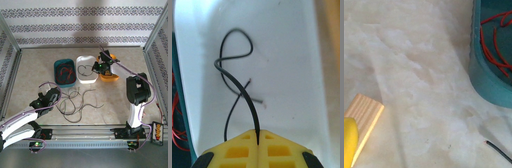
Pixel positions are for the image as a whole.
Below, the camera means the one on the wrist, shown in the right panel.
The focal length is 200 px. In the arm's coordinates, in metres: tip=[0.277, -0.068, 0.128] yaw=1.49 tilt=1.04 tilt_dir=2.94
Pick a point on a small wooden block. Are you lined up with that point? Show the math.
Small wooden block: at (365, 120)
Where the gripper would land if lowered straight down: (417, 156)
Gap right in the picture ~ -0.052 m
Gap up in the picture ~ 0.028 m
Picture right, in the arm's axes = (cos(yaw), sin(yaw)) = (cos(1.49), sin(1.49)) = (0.081, 0.997)
Picture up, in the arm's axes = (-sin(yaw), cos(yaw)) = (-0.997, 0.081)
Move = gap right * picture right + gap up * picture up = -0.052 * (0.081, 0.997) + 0.028 * (-0.997, 0.081) = (-0.032, -0.050) m
Goal = tip + move = (0.277, -0.068) + (-0.032, -0.050) = (0.245, -0.118) m
Distance to move = sqrt((-0.032)**2 + (-0.050)**2) = 0.059 m
Lined up (within 0.02 m)? 0.059 >= 0.02, so no
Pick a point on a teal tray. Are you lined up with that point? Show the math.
Teal tray: at (484, 80)
Where the gripper would land if lowered straight down: (417, 156)
Gap right in the picture ~ 0.054 m
Gap up in the picture ~ 0.061 m
Picture right, in the arm's axes = (cos(yaw), sin(yaw)) = (cos(1.49), sin(1.49)) = (0.081, 0.997)
Picture up, in the arm's axes = (-sin(yaw), cos(yaw)) = (-0.997, 0.081)
Move = gap right * picture right + gap up * picture up = 0.054 * (0.081, 0.997) + 0.061 * (-0.997, 0.081) = (-0.056, 0.059) m
Goal = tip + move = (0.277, -0.068) + (-0.056, 0.059) = (0.221, -0.009) m
Distance to move = sqrt((-0.056)**2 + 0.059**2) = 0.081 m
Lined up (within 0.02 m)? 0.081 >= 0.02, so no
